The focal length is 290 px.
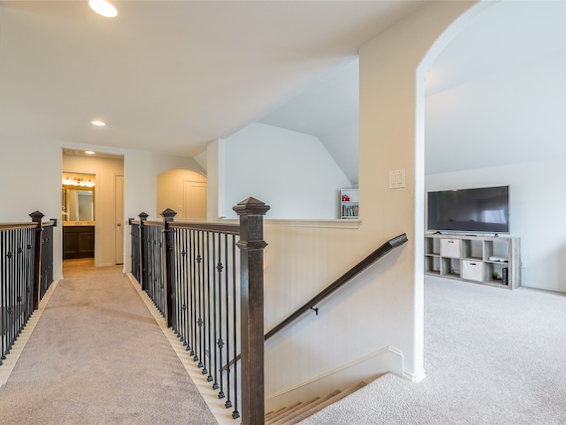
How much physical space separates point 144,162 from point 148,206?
819 millimetres

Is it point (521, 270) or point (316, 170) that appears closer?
point (521, 270)

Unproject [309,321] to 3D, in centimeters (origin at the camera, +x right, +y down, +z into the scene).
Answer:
(24, 96, 252)

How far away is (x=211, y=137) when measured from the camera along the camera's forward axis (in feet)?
14.8

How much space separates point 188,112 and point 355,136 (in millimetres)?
3169

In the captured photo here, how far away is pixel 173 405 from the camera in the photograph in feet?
4.91

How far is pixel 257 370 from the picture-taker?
1.20 meters

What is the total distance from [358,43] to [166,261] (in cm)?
234

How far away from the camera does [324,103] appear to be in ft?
13.8

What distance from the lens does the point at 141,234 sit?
383 centimetres

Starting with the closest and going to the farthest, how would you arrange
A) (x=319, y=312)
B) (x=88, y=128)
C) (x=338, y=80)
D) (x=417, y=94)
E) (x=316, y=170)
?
(x=417, y=94), (x=319, y=312), (x=338, y=80), (x=88, y=128), (x=316, y=170)

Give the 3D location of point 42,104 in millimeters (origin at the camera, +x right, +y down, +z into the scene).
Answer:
(-2575, -1165, 3224)

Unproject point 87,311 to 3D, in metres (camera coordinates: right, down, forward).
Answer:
(-1.93, 0.98, 2.95)

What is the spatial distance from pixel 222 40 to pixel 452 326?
3029 millimetres

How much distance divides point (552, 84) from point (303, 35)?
121 inches

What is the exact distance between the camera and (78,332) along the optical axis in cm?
240

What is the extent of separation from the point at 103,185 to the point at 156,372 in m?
5.54

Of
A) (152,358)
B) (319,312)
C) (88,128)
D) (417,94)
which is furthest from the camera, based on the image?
(88,128)

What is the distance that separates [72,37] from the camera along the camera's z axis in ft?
6.63

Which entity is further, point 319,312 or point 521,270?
point 521,270

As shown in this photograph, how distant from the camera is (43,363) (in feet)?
6.25

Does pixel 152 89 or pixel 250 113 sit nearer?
pixel 152 89

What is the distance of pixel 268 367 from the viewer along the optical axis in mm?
3125
